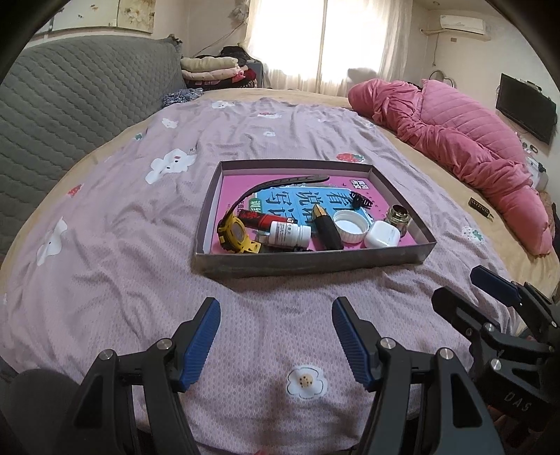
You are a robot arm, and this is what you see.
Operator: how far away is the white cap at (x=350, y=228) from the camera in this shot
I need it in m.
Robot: 0.273
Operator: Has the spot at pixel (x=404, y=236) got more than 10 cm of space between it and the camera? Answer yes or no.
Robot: yes
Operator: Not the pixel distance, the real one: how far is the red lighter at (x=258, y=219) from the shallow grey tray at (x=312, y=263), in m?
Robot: 0.095
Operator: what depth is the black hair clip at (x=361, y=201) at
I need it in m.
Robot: 0.324
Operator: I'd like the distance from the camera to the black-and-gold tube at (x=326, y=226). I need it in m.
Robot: 0.258
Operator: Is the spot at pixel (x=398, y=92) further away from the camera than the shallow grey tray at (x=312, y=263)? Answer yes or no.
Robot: yes
